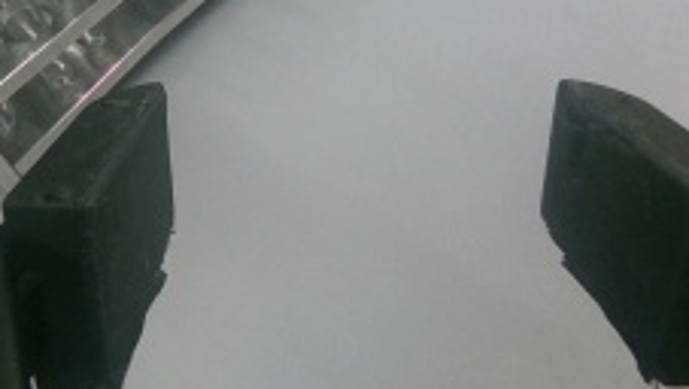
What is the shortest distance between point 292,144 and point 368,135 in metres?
0.026

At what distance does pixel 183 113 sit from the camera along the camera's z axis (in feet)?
0.790

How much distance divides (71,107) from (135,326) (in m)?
0.169

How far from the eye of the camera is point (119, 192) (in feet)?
0.251

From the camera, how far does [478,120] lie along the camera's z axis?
228 millimetres

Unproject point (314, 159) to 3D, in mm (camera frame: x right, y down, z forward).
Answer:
(-11, -12, 224)

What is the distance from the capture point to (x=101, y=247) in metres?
0.071

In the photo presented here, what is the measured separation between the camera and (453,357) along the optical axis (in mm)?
184

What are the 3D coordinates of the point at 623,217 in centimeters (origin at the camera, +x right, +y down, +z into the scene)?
(3.6, 0.3, 8.7)

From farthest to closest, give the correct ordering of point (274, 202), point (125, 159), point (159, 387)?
point (274, 202) > point (159, 387) > point (125, 159)

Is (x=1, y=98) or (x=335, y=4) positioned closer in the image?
(x=1, y=98)

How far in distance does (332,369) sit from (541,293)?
6.2 cm

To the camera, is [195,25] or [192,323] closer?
[192,323]

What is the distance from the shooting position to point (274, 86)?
245 mm

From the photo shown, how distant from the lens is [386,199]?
0.213 m

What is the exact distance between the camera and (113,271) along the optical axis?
75 millimetres

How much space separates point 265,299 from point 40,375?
125mm

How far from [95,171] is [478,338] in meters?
0.136

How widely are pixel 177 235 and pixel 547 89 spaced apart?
0.136m

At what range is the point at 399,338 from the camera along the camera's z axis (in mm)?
188

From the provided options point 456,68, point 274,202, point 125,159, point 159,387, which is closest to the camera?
point 125,159

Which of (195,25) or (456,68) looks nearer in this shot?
(456,68)

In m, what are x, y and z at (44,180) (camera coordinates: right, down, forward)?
(-0.034, -0.002, 0.072)
